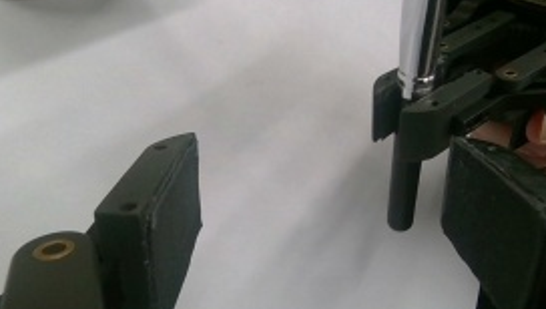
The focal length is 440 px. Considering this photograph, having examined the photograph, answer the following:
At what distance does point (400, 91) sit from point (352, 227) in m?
0.116

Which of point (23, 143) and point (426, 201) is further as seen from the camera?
point (426, 201)

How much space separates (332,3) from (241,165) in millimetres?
205

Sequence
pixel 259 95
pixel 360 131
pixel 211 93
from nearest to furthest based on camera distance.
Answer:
1. pixel 211 93
2. pixel 259 95
3. pixel 360 131

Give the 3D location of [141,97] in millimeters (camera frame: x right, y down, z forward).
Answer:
(-65, -28, 219)

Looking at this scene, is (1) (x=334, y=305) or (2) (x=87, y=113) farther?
(1) (x=334, y=305)

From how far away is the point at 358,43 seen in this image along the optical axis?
14.29 inches

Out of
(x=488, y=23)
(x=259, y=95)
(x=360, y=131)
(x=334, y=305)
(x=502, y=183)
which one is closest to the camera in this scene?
(x=502, y=183)

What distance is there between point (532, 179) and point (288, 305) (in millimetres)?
148

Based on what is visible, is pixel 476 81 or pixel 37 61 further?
pixel 37 61

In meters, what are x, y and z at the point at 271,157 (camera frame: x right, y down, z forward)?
(0.000, 0.002, 0.247)

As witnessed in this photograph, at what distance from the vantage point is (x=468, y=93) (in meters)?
0.154

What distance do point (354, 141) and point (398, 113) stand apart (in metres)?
0.134

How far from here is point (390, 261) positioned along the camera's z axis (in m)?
0.257

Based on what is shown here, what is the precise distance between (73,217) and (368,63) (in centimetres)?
26.2

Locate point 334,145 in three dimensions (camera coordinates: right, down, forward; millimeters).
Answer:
(40, -6, 282)

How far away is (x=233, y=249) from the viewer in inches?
8.01

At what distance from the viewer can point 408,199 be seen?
0.180 metres

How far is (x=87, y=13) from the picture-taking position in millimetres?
226

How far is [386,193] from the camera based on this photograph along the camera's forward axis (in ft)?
0.943

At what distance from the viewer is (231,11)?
0.294 metres

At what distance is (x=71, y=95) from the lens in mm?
198

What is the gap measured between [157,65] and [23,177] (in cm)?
9.4
